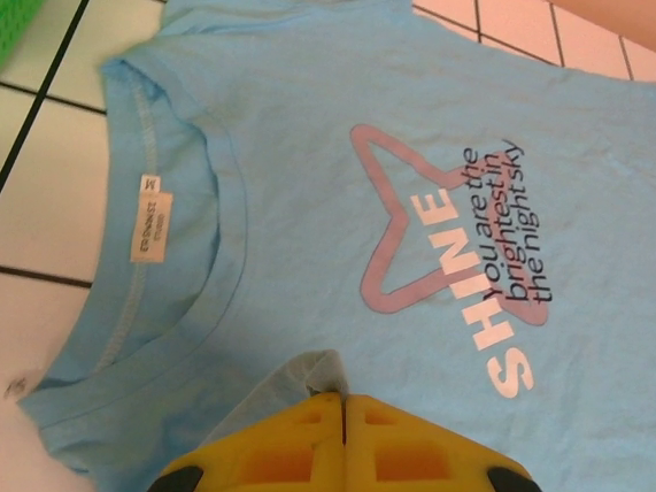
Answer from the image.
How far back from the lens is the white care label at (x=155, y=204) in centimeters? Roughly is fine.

24 cm

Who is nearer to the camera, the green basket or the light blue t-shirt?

the green basket

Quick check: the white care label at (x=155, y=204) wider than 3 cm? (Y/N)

N

